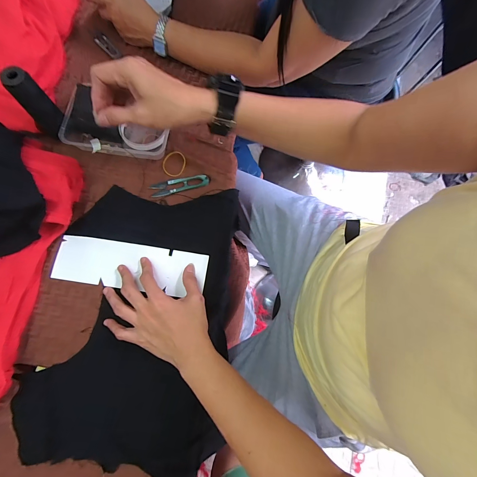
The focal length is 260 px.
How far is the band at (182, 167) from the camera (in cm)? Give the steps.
Edges: (174, 151), (174, 177)
Physical size: about 4.7 cm
Size in the image = 177 - 151 = 26 px
Depth = focal length * physical size / size in the image = 260 * 4.7 / 26 = 47.0 cm
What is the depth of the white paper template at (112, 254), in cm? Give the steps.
Edges: (56, 255), (205, 278)
Physical size: about 23.7 cm
Size in the image = sqrt((205 - 56)^2 + (278 - 255)^2) = 151 px
Depth = focal length * physical size / size in the image = 260 * 23.7 / 151 = 40.8 cm
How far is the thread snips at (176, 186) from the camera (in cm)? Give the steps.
Edges: (151, 195), (210, 180)
Physical size: about 10.5 cm
Size in the image = sqrt((210 - 151)^2 + (195 - 180)^2) = 61 px
Depth = focal length * physical size / size in the image = 260 * 10.5 / 61 = 44.8 cm
